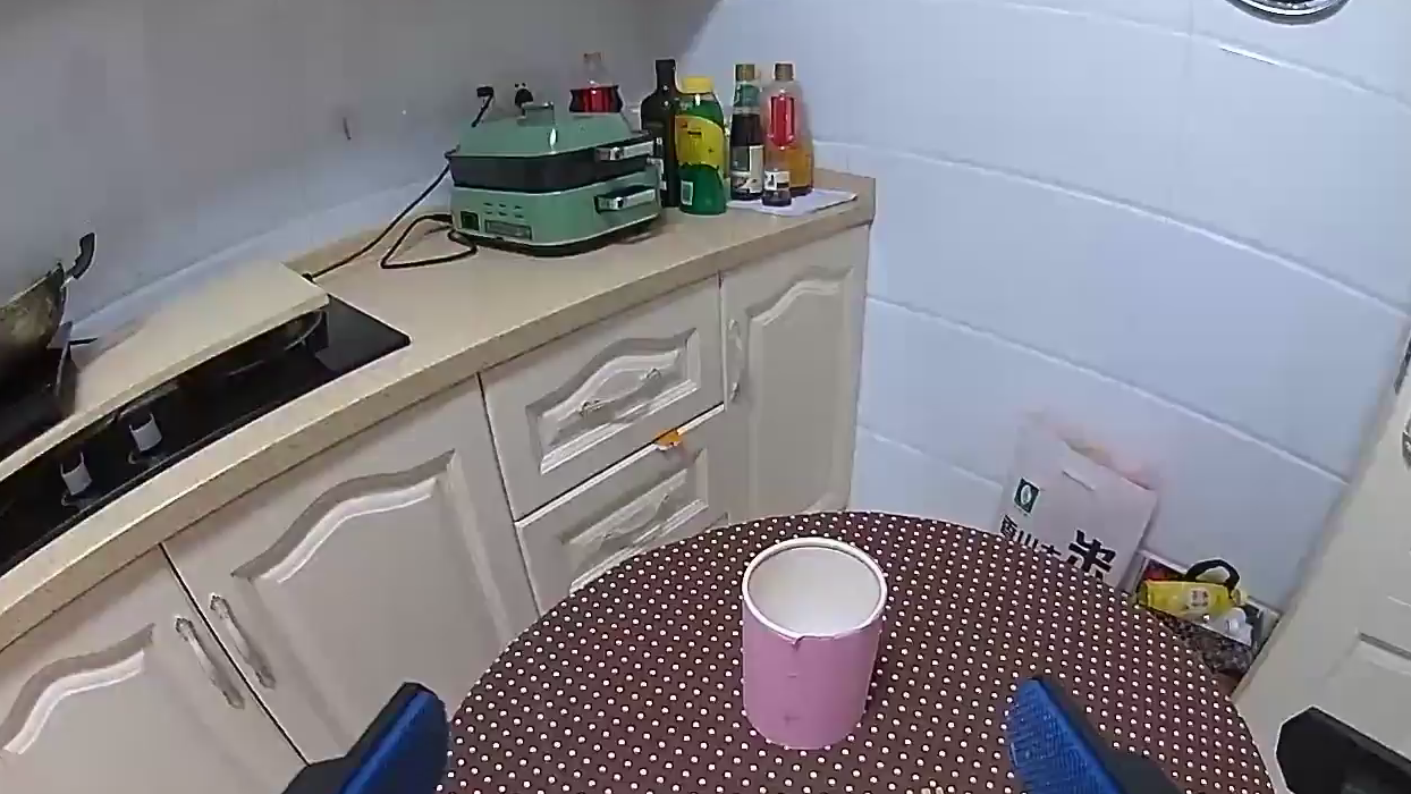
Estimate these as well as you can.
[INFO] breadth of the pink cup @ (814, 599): 7.4 cm
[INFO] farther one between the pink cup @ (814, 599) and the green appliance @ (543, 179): the green appliance
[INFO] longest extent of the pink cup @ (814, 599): 12.9 cm
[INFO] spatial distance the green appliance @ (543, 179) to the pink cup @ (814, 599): 73.4 cm
